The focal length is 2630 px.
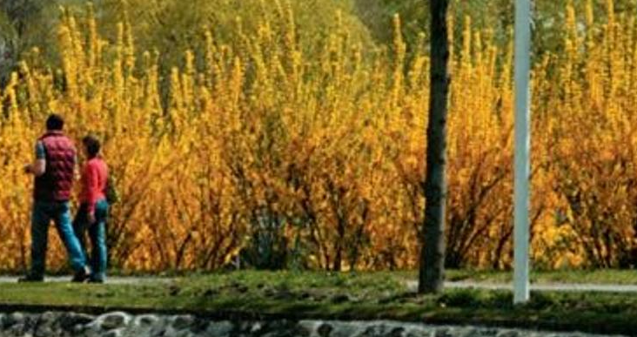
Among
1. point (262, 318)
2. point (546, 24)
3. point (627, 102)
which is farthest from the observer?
point (546, 24)

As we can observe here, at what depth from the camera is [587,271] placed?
30.6m

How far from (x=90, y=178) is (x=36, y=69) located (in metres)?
4.20

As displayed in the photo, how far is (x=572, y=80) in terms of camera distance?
31.3 m

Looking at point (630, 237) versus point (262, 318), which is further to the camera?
point (630, 237)

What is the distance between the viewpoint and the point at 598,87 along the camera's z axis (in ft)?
102

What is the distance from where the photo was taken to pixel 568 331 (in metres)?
24.0

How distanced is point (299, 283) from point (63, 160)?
372 centimetres

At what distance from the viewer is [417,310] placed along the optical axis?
2523 cm

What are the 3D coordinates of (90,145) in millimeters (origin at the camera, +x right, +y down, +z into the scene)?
(-2616, -260, 30180)

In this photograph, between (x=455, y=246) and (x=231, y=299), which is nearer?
(x=231, y=299)

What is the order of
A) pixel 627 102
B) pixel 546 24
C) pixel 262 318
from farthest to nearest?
pixel 546 24, pixel 627 102, pixel 262 318

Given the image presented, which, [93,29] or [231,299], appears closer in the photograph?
[231,299]

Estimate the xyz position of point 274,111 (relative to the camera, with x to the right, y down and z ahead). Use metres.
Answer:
(-0.53, -0.70, 31.96)

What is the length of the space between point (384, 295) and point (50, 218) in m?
5.27

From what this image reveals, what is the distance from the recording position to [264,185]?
3221 cm

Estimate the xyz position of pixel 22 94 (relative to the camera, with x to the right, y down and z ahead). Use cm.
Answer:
(-379, -95, 3356)

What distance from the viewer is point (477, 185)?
104 feet

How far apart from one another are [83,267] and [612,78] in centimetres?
667

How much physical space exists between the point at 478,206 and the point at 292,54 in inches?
114

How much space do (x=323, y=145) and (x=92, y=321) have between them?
20.5 ft

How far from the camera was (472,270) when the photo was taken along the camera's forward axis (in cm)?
3076

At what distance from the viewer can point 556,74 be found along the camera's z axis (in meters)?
32.5
